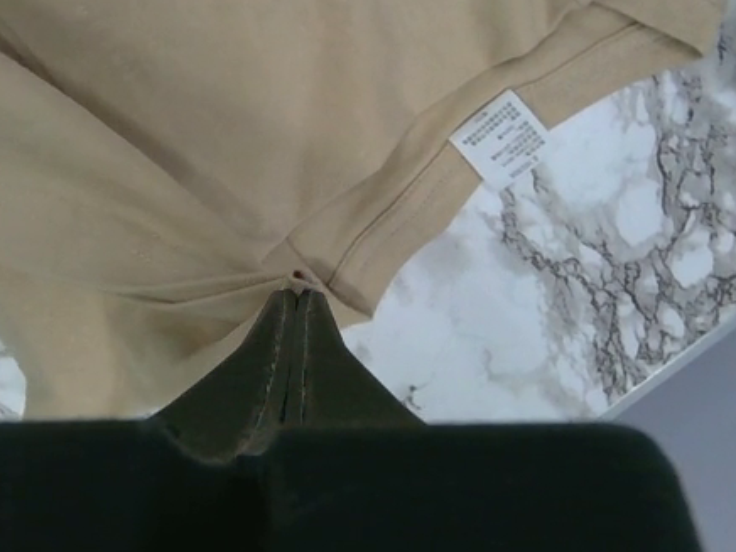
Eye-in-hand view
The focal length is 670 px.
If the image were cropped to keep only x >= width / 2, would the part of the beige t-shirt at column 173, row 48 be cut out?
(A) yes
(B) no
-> A
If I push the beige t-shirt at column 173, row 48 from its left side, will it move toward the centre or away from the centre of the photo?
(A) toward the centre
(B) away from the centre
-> A
